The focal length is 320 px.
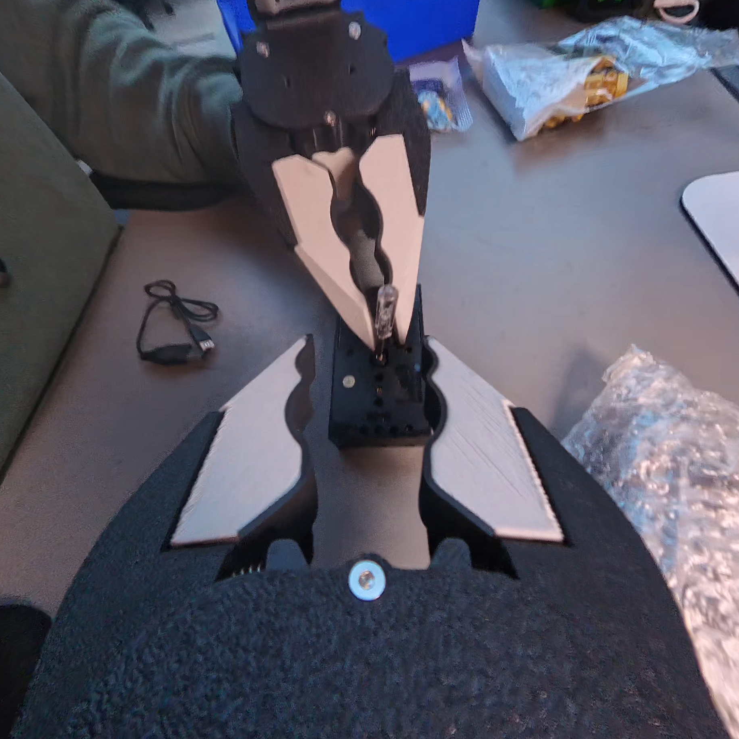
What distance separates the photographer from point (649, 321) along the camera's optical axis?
0.21 m

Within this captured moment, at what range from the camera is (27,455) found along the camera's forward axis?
22.3 cm

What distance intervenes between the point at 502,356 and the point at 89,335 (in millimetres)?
321

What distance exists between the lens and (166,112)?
10.71 inches

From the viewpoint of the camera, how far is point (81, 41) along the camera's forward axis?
0.27 m

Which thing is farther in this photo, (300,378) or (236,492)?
(300,378)

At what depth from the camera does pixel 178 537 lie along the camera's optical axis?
0.201 feet

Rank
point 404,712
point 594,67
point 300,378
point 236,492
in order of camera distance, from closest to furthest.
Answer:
point 404,712, point 236,492, point 300,378, point 594,67

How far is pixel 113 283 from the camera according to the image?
292mm

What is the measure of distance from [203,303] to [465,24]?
1.493 feet

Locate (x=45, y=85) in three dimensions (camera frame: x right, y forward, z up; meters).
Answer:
(-0.271, 0.274, 0.238)

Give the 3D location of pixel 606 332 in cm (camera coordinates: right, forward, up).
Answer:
(15.2, 20.8, 2.4)

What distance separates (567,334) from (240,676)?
23.3 cm

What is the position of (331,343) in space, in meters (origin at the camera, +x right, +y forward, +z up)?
(-0.027, 0.233, 0.019)

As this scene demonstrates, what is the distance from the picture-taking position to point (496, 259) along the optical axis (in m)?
0.25

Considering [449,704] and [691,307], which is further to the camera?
[691,307]

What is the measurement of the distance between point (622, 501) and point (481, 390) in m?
0.10

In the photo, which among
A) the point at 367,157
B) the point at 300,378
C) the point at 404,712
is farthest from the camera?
the point at 367,157

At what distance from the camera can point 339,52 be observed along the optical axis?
156 millimetres

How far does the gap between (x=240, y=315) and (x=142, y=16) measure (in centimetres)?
416.4

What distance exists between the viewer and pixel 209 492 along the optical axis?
0.228 ft

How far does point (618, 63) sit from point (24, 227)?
1.632ft

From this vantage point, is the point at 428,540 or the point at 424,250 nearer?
the point at 428,540
